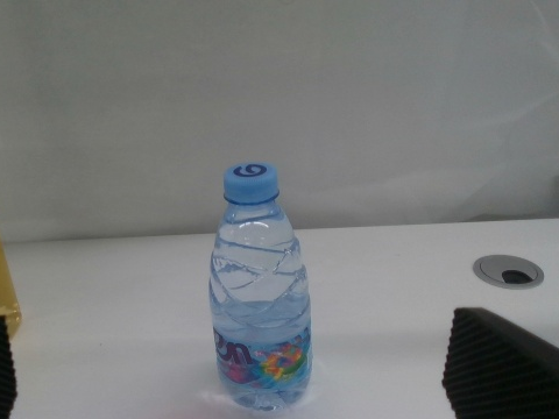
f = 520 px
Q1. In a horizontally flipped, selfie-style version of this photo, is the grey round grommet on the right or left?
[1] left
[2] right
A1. 1

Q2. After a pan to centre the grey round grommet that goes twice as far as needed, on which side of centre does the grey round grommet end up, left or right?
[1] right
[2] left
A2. 2

